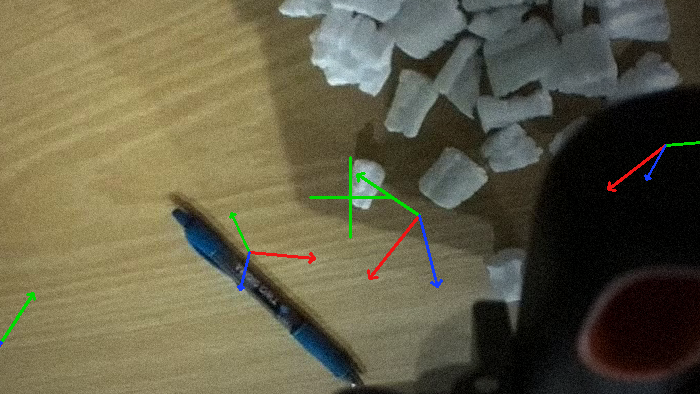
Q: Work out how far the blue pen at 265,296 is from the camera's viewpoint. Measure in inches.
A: Close to 16.3 inches.
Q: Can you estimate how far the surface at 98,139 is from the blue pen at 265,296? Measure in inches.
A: It's about 4.5 inches.
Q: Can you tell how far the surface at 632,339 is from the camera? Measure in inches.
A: Close to 4.0 inches.
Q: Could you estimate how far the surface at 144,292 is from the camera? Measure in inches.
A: Its depth is about 17.7 inches.
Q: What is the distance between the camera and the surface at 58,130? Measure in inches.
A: That's 16.0 inches.
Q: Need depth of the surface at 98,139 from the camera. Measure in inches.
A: I'd estimate 15.9 inches.
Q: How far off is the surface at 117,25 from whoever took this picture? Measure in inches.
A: The surface at 117,25 sits about 14.4 inches away.
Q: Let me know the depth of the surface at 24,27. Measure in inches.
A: Maybe 15.0 inches.
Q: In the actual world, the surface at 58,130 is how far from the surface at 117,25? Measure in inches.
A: It's about 2.9 inches.
